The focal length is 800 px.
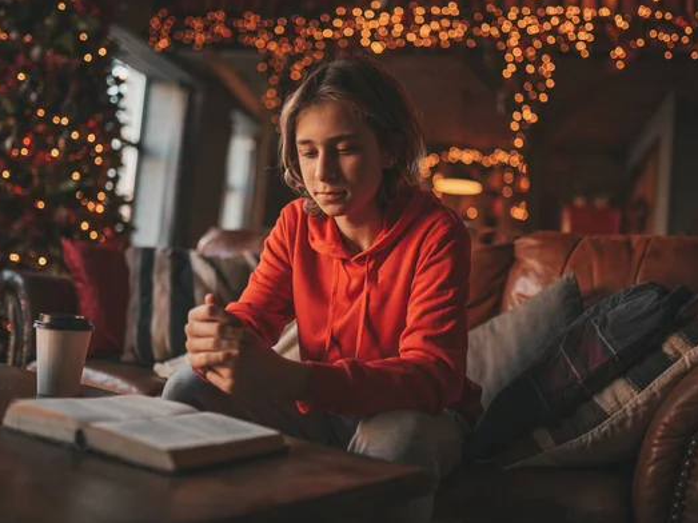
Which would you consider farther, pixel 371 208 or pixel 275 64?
pixel 275 64

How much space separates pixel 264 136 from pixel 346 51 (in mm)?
2946

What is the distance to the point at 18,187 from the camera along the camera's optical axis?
12.3 ft

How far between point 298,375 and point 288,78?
225 inches

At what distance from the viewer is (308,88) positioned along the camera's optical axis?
61.4 inches

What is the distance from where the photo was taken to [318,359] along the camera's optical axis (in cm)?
160

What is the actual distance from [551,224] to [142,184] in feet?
24.6

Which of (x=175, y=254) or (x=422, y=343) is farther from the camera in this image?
(x=175, y=254)

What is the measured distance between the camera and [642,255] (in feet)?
7.19

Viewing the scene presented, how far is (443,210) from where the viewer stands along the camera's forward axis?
1563 mm

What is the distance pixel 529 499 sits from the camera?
155cm

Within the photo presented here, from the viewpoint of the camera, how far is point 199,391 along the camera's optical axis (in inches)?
55.3

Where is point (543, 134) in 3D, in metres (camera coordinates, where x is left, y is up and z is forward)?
(-2.59, 1.69, 10.72)

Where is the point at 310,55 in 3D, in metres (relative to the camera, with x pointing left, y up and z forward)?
(0.30, 1.60, 6.24)

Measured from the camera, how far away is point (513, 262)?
2461 millimetres

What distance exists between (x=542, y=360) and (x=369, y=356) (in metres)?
0.47

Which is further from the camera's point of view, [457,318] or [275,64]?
[275,64]

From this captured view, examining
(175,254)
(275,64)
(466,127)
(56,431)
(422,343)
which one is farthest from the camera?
(466,127)

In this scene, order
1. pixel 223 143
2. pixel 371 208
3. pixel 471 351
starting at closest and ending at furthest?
pixel 371 208 < pixel 471 351 < pixel 223 143

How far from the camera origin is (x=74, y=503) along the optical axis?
0.75 meters

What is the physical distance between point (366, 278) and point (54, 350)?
0.58 meters

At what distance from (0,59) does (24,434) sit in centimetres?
320

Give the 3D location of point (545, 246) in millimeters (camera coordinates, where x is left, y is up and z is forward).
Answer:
(-583, 46, 2402)
